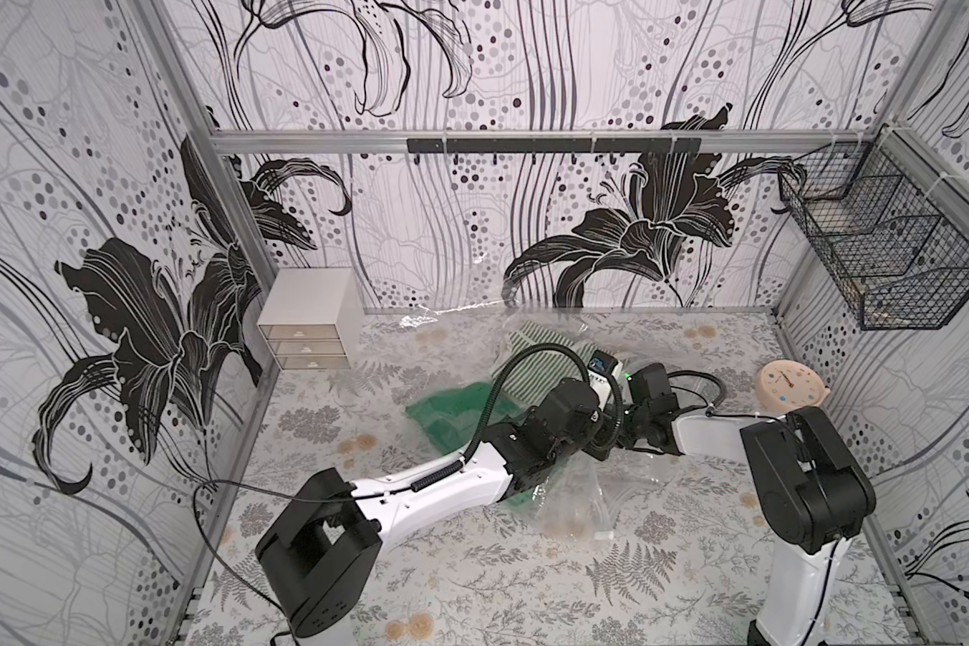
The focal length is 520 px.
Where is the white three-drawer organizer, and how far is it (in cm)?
(310, 318), 102.5 cm
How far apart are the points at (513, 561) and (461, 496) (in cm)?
38.0
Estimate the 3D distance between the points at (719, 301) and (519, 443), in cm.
83.9
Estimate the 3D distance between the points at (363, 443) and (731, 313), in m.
0.884
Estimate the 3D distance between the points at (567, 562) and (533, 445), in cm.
32.5
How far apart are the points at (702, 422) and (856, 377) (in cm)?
54.6
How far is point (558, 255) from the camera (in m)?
1.171
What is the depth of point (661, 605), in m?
0.823
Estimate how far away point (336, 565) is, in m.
0.439
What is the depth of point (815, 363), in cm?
115.7
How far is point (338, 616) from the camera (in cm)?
49.1
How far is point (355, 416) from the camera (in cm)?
105.2
